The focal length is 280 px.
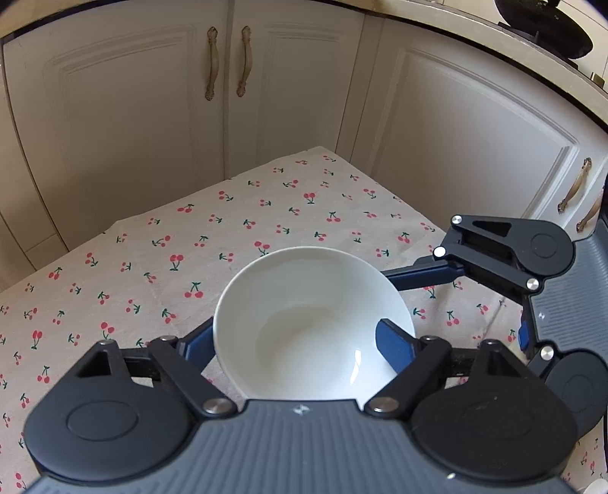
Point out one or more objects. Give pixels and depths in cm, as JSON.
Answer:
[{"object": "plain white ceramic bowl", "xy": [312, 323], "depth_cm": 17.6}, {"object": "cherry-print tablecloth", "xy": [152, 258], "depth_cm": 21.3}]

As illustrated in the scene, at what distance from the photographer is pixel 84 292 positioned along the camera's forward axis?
18.1 centimetres

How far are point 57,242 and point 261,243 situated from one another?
0.430 meters

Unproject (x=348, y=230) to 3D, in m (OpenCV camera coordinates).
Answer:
(0.045, -0.023, 0.265)

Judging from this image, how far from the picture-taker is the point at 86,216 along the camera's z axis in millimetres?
398

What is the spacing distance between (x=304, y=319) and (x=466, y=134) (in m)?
0.572

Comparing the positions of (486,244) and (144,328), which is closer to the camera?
(486,244)

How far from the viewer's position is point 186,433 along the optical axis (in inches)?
1.80

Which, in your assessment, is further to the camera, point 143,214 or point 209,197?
point 209,197

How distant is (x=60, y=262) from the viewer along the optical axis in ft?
0.631

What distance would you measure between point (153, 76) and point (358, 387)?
0.482 meters

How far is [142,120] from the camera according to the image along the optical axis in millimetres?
375

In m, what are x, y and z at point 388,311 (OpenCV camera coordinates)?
(0.053, 0.034, 0.163)

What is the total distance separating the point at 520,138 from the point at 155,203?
2.459 feet

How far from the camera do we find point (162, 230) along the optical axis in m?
0.234

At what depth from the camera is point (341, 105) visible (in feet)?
2.257

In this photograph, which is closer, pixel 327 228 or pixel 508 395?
pixel 508 395

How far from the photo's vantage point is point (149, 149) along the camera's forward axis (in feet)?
1.378
